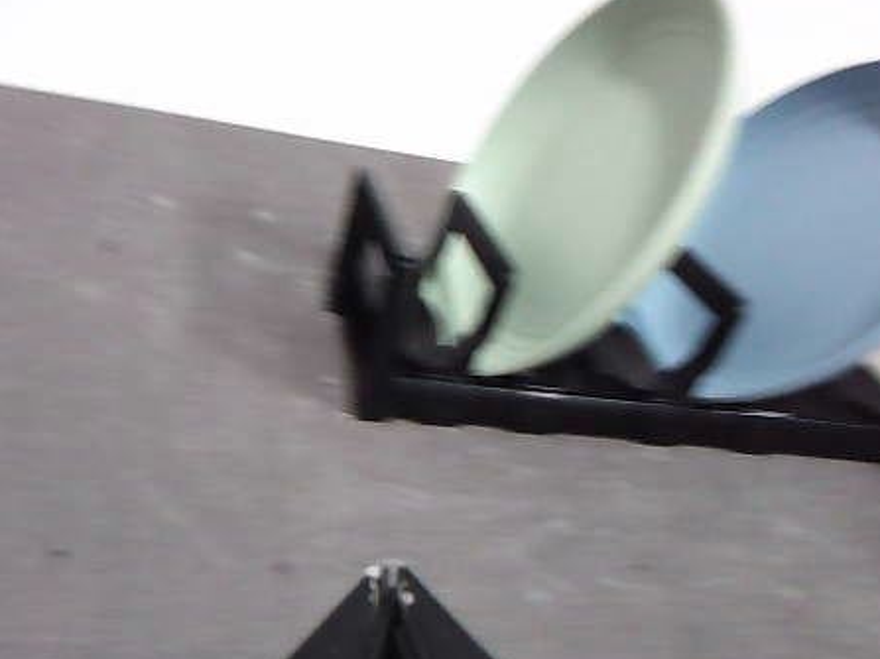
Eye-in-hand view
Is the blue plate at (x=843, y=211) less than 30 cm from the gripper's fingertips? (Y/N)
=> N
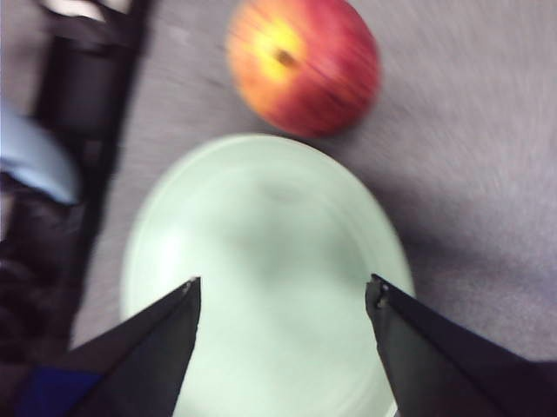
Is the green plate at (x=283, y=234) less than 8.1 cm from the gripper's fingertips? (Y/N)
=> N
